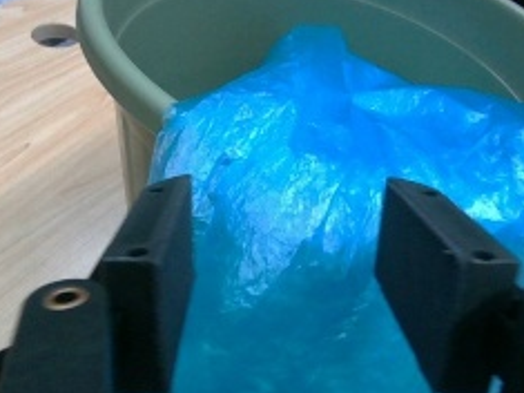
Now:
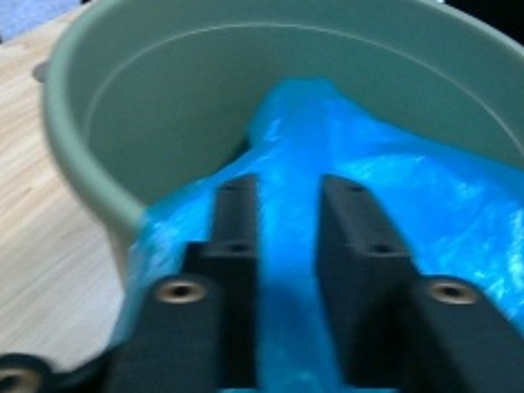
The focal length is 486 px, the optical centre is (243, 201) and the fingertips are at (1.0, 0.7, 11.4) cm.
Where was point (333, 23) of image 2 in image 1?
out of view
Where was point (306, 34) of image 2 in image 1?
out of view
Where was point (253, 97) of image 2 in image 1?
[258, 49]
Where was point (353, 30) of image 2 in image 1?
out of view
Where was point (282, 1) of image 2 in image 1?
out of view
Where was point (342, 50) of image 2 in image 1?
[352, 14]
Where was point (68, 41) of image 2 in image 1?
out of view
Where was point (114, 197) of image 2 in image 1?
[148, 89]
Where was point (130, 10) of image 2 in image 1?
out of view
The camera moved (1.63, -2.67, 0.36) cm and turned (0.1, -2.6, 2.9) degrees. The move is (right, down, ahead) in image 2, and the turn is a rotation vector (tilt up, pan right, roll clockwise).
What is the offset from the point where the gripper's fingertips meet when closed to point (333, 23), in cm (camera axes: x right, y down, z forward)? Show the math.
Same point in image 1: out of view, so can't triangulate
Depth ≈ 28.0 cm
Right of the camera = (x - centre x) × depth / focal length = (333 - 243) × 28.0 / 486 = 5.2 cm
Down from the camera = (y - centre y) × depth / focal length = (23 - 201) × 28.0 / 486 = -10.3 cm
Offset = (right, down, depth) - fingertips = (5.2, -10.3, 28.0) - (1.0, 0.7, 11.4) = (4.2, -11.0, 16.6) cm
Between the fingers? no
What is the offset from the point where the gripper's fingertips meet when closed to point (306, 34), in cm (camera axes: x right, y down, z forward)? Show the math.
Same point in image 1: out of view, so can't triangulate
Depth ≈ 28.4 cm
Right of the camera = (x - centre x) × depth / focal length = (306 - 243) × 28.4 / 486 = 3.7 cm
Down from the camera = (y - centre y) × depth / focal length = (34 - 201) × 28.4 / 486 = -9.8 cm
Offset = (right, down, depth) - fingertips = (3.7, -9.8, 28.4) - (1.0, 0.7, 11.4) = (2.7, -10.5, 17.0) cm
Between the fingers? no
